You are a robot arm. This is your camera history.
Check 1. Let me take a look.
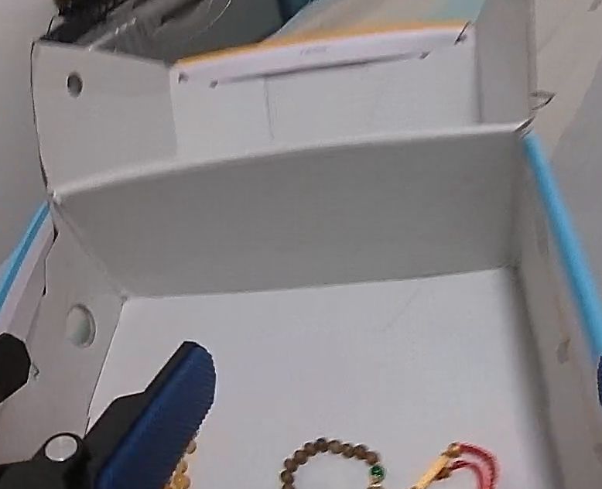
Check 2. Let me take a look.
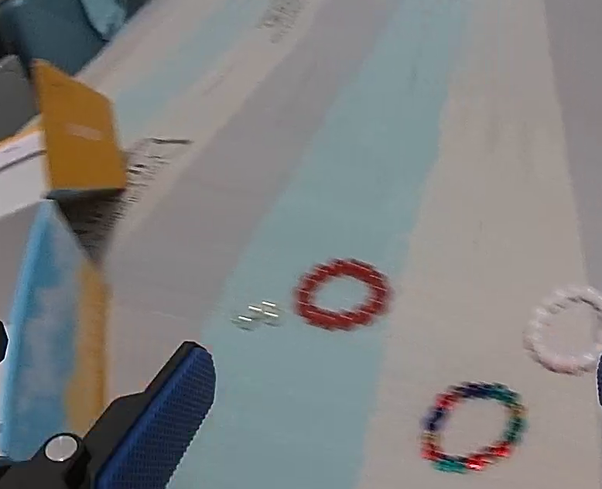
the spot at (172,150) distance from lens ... 62.7 cm.
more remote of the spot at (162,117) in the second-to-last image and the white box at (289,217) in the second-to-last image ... The spot at (162,117) in the second-to-last image.
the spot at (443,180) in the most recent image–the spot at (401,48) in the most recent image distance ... 34.6 cm.
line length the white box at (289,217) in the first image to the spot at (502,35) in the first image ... 20.3 cm.
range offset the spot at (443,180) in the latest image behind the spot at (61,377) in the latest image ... 14.9 cm.
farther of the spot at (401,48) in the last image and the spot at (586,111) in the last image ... The spot at (401,48) in the last image.
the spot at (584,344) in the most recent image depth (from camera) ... 28.4 cm.
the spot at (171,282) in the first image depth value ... 37.8 cm.
